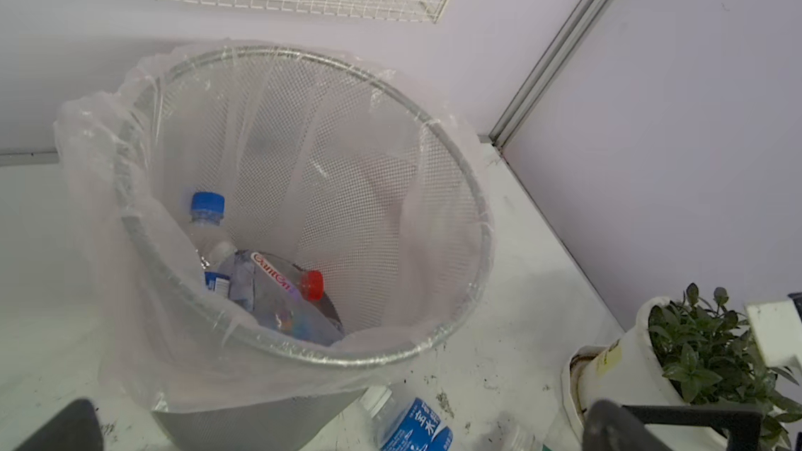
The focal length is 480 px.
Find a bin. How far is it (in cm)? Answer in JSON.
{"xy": [311, 356], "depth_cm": 24.3}
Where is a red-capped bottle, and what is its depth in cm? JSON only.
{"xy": [278, 287], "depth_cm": 48.0}
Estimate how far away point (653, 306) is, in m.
0.558
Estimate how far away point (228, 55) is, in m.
0.381
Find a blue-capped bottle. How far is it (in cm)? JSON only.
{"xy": [205, 218], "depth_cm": 47.2}
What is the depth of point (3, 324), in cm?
45.7
